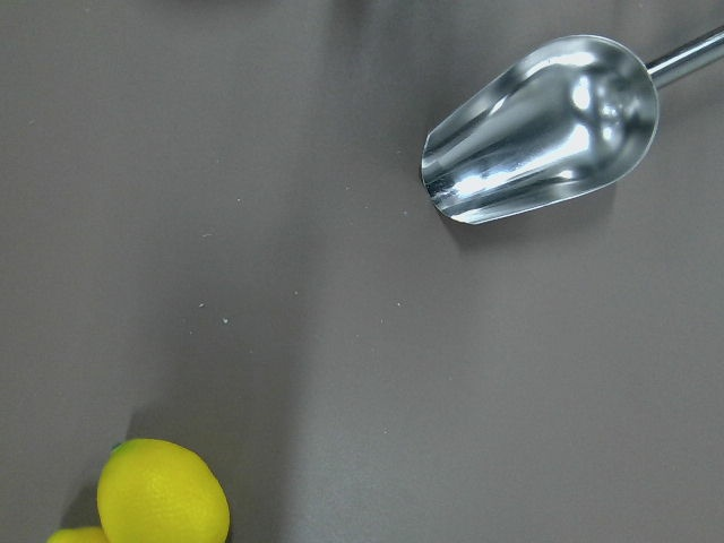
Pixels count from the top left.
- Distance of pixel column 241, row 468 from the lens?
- 14.0 in
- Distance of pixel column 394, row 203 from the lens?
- 14.3 in
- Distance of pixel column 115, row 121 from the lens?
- 14.3 in
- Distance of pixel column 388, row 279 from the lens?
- 14.2 in
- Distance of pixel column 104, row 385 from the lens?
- 14.0 in
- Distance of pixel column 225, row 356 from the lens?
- 14.1 in
